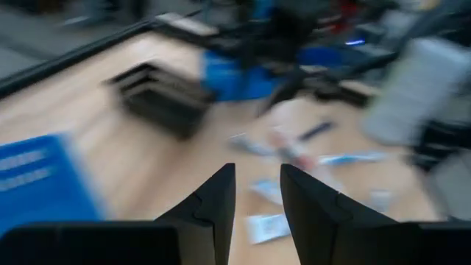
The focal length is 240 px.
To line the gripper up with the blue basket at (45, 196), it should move 22.0 cm to the left and 9.5 cm down.
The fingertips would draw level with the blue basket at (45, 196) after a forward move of 12.1 cm.
